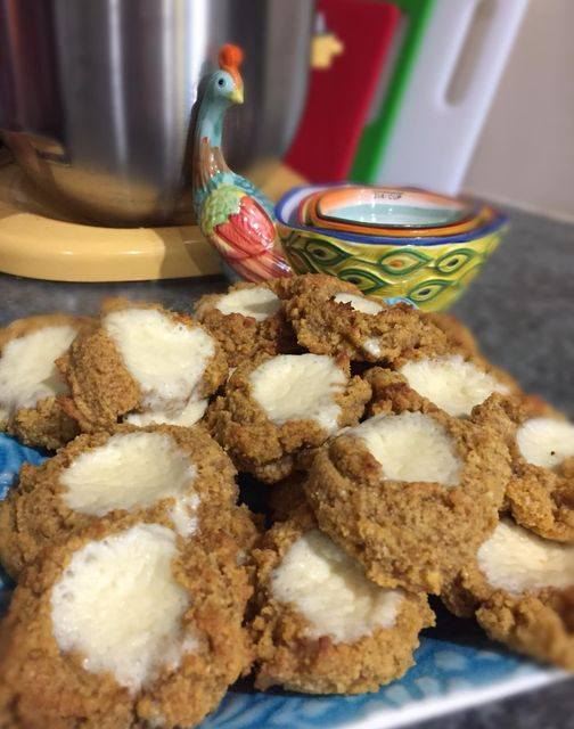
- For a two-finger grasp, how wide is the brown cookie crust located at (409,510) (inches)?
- around 2.2 inches
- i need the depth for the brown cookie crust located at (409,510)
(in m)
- around 0.310 meters
